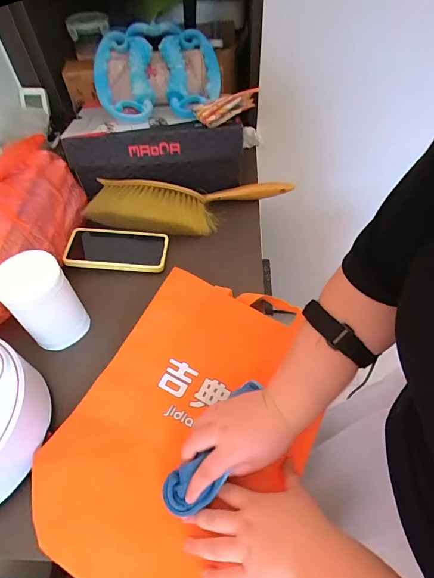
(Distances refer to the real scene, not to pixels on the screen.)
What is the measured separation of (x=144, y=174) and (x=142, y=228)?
4.12 inches

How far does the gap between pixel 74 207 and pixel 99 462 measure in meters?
0.425

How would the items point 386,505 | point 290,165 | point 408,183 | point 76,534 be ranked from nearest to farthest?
point 408,183 < point 76,534 < point 386,505 < point 290,165

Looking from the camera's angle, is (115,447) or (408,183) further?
(115,447)

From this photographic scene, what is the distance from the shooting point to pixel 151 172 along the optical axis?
0.645 metres

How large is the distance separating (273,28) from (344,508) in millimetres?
915

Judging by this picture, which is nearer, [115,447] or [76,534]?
[76,534]

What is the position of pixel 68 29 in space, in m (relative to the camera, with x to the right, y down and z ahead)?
(-0.322, -0.565, 0.759)

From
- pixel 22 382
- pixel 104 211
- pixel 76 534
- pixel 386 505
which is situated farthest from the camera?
pixel 104 211

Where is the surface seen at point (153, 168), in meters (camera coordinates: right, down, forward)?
(-0.116, -0.219, 0.637)

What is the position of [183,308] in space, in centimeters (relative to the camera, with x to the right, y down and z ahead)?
(-4.7, 2.8, 48.6)

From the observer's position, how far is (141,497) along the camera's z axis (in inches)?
15.19

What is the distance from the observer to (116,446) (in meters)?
0.411

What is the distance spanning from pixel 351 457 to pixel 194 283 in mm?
382

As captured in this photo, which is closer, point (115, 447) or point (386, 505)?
point (115, 447)

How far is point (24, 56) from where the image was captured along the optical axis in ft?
2.224

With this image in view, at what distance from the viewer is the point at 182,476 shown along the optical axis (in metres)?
0.373

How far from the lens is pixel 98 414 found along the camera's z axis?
42.4cm

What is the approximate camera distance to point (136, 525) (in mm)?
369

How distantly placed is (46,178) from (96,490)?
0.471m

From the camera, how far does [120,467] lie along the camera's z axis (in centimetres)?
40.0

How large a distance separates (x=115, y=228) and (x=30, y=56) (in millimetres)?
391

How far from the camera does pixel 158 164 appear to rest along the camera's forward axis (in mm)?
627
